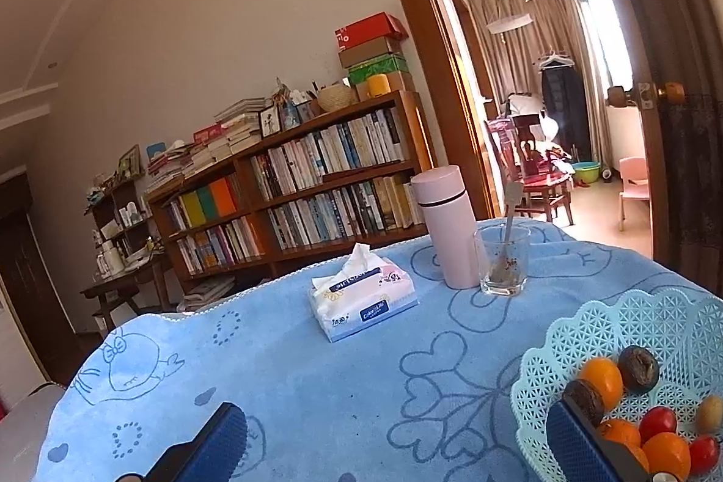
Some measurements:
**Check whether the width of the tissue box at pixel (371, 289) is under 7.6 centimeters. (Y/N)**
N

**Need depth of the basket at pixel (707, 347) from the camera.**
Approximately 23.1 centimeters.

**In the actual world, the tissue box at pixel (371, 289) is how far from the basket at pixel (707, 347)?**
38.0 centimeters or so.

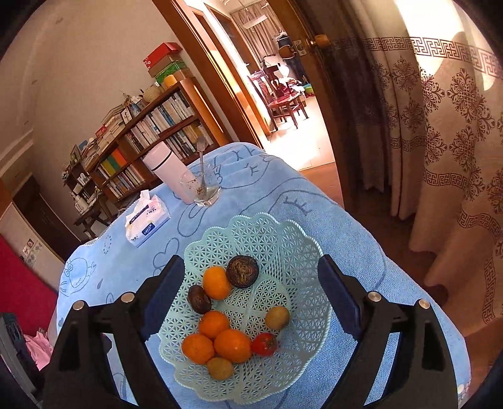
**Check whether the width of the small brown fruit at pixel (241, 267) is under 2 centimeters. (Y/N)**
N

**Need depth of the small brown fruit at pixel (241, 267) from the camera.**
Approximately 22.1 centimeters.

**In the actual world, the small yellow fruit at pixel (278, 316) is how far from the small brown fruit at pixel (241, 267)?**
7.5 centimeters or so.

